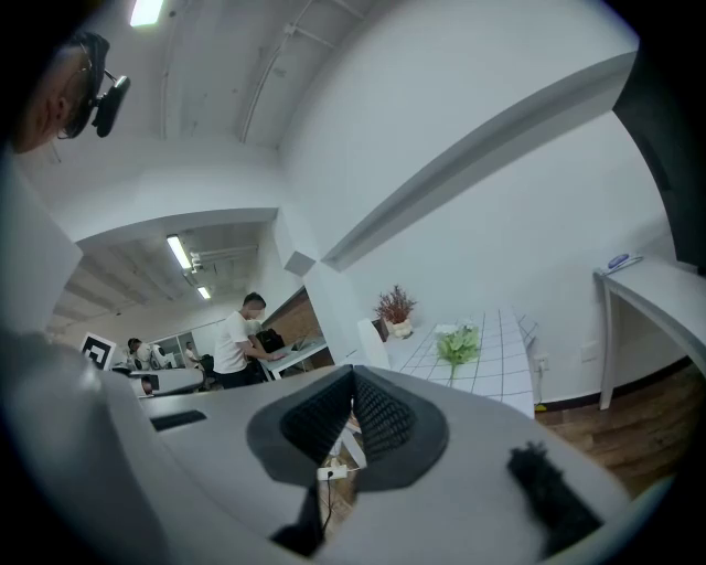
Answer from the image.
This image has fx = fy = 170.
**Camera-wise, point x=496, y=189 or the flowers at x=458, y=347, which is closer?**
flowers at x=458, y=347

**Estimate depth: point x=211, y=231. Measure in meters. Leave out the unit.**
2.52

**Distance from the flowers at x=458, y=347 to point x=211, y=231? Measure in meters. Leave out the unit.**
3.88

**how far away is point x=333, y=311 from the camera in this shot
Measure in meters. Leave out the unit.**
1.41

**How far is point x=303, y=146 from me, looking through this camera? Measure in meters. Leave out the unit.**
1.28

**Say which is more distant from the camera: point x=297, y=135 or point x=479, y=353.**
point x=297, y=135

